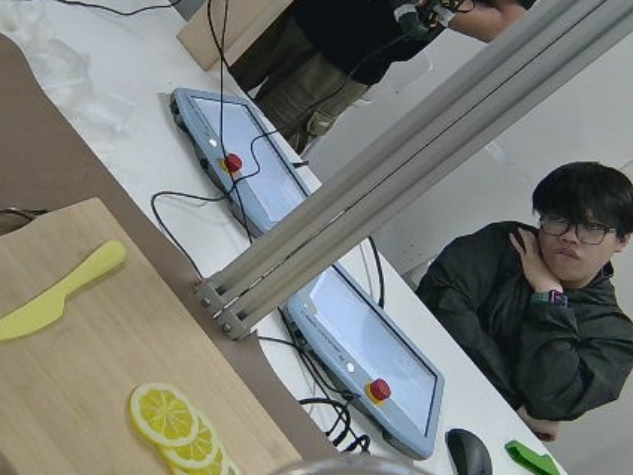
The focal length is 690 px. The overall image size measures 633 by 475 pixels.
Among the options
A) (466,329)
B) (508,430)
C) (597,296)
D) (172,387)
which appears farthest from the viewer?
(597,296)

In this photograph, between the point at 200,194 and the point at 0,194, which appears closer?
the point at 0,194

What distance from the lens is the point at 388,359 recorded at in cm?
108.8

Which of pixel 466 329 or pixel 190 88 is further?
pixel 466 329

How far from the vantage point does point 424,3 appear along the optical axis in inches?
47.75

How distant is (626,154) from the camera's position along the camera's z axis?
234.1 centimetres

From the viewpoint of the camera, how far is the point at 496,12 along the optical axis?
5.112 ft

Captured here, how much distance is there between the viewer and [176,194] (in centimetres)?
97.0

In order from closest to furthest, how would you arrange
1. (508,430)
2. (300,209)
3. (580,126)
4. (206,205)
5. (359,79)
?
(300,209), (206,205), (508,430), (359,79), (580,126)

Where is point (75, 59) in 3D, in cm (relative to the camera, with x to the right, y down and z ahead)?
(-31.0, -22.9, 86.3)

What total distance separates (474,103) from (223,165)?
568mm

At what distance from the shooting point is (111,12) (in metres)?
1.157

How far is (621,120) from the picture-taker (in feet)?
7.599

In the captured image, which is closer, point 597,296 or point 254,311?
point 254,311

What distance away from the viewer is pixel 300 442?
0.675 metres

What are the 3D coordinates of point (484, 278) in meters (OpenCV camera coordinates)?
(0.361, 0.087, 1.513)

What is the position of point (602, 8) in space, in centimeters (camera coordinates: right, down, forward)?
(21.1, -17.0, 51.0)

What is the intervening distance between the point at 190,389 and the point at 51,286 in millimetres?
144

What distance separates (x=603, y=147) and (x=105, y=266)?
213.6 centimetres

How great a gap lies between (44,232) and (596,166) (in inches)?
50.18

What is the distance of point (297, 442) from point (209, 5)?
2.877ft

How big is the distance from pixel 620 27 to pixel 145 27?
0.917 m

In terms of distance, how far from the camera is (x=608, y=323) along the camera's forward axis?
1510mm
